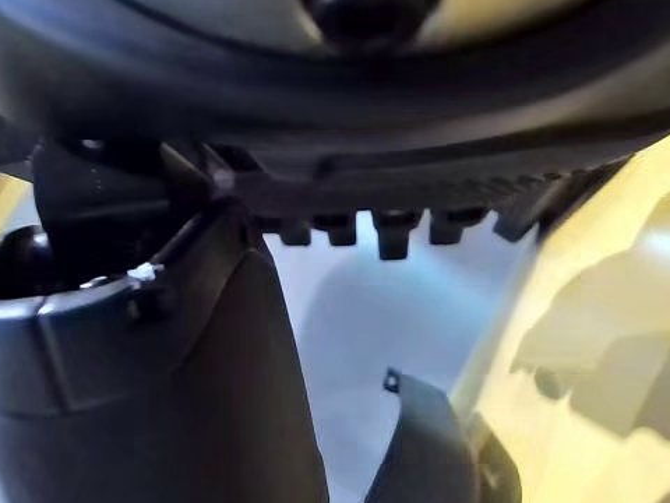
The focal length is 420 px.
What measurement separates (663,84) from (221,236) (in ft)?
0.208

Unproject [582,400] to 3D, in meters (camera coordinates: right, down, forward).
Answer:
(0.071, 0.043, 0.121)

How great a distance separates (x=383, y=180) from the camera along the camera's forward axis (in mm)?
73

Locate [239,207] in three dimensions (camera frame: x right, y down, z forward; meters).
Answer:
(-0.017, -0.008, 0.074)

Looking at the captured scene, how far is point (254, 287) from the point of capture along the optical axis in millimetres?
71

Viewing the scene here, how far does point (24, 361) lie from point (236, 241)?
32 mm

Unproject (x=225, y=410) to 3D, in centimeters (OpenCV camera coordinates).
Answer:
(-1.6, 2.3, 6.0)

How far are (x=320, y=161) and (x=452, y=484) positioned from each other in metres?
0.088

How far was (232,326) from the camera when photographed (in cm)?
6.4

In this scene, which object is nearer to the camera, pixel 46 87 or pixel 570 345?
pixel 46 87

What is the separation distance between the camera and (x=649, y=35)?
51 millimetres

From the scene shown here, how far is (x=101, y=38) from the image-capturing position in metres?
0.051

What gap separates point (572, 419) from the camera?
0.120 meters

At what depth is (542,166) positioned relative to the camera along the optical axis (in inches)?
2.63

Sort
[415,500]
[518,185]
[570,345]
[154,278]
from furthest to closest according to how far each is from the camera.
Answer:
1. [570,345]
2. [415,500]
3. [518,185]
4. [154,278]

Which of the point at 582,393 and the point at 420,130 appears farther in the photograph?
the point at 582,393

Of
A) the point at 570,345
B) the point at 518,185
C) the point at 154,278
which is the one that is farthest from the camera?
the point at 570,345

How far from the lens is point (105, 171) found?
0.060 m

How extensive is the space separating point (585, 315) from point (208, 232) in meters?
0.141

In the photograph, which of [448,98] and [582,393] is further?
[582,393]

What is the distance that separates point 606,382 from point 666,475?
0.038 m

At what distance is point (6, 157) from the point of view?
0.068m

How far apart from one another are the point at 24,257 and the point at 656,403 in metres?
0.124
